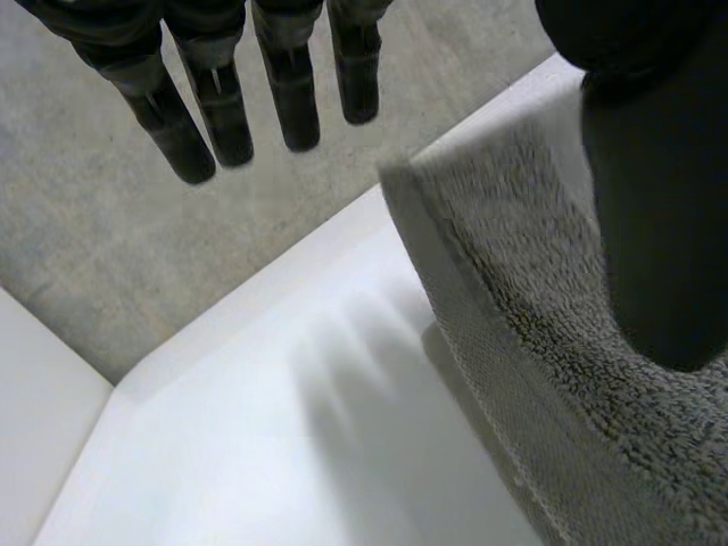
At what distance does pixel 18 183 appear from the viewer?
0.48 metres

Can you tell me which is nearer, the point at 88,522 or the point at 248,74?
the point at 88,522

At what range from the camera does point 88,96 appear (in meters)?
0.47

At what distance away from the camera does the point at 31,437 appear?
0.39m

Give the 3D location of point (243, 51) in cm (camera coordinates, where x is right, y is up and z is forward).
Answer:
(-13.6, 25.3, 49.7)

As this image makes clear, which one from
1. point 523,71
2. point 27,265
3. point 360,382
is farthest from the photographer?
point 523,71

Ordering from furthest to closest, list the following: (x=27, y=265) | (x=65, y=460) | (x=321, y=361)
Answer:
(x=27, y=265), (x=65, y=460), (x=321, y=361)

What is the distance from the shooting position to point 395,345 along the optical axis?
0.24m

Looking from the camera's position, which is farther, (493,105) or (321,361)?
(493,105)

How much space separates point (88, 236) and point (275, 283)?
232 mm

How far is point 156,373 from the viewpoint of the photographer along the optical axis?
0.47m

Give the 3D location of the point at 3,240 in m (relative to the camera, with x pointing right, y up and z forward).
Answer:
(-0.397, 0.040, 0.487)

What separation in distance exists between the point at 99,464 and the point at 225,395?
14.6 cm

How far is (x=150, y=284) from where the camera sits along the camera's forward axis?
1.772ft

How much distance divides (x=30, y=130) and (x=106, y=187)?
0.289 ft

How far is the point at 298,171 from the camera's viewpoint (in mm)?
550

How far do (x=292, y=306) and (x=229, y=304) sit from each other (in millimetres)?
171

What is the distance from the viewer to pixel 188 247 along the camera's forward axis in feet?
1.77

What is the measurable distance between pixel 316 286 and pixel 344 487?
226 mm

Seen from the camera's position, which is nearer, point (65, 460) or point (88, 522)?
point (88, 522)

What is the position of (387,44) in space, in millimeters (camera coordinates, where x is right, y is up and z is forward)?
(27, 280, 537)

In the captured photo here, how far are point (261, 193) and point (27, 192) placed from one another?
0.25m

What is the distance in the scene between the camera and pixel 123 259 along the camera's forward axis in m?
0.53
